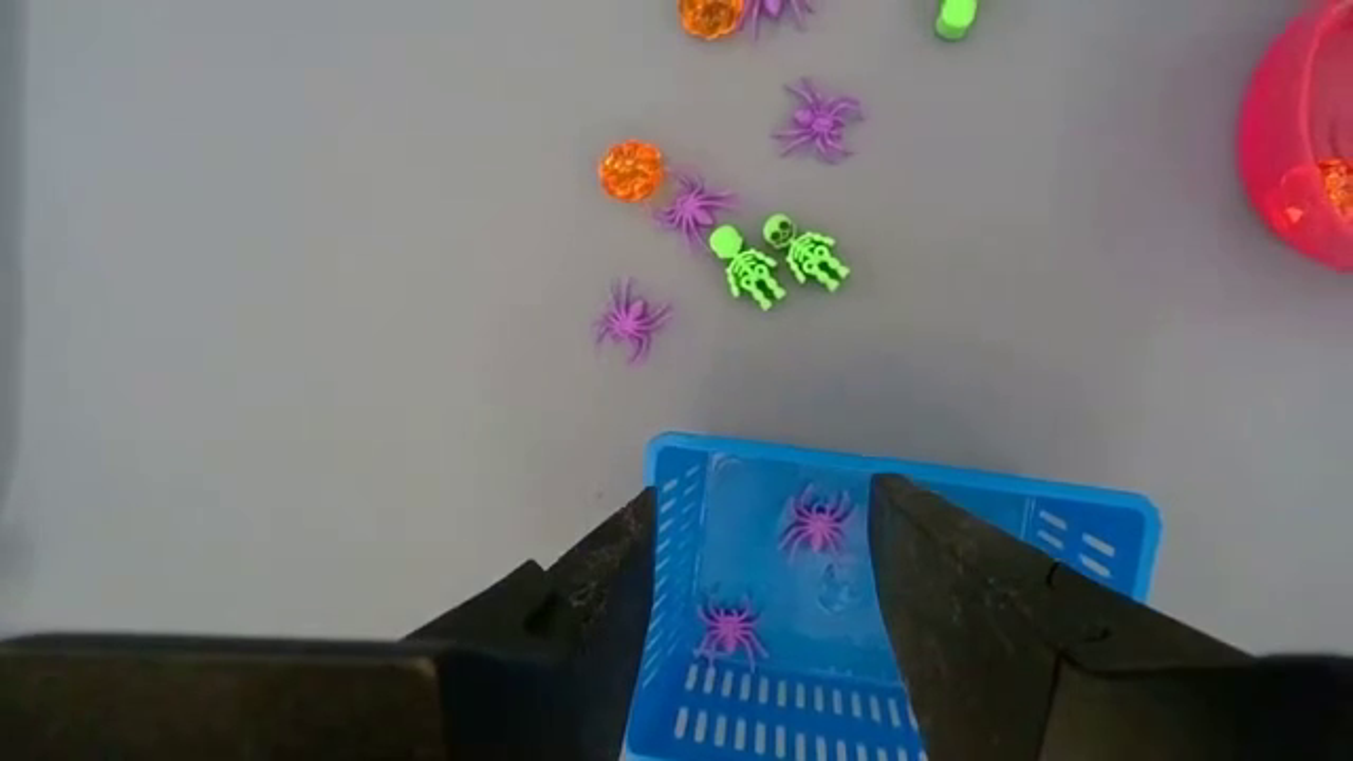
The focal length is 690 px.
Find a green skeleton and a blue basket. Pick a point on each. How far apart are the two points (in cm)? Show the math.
Green skeleton: at (810, 256), depth ~ 24.6 cm
Blue basket: at (806, 704), depth ~ 25.7 cm
Offset across the image ~ 16.7 cm
Depth offset = 25.7 - 24.6 = 1.1 cm
Distance = sqrt(offset across the image**2 + depth offset**2) = sqrt(16.7**2 + 1.1**2) = 16.7 cm
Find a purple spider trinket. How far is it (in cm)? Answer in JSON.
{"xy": [688, 218], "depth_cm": 25.9}
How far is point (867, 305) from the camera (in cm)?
25.6
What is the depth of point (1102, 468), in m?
0.252
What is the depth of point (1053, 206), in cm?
24.4
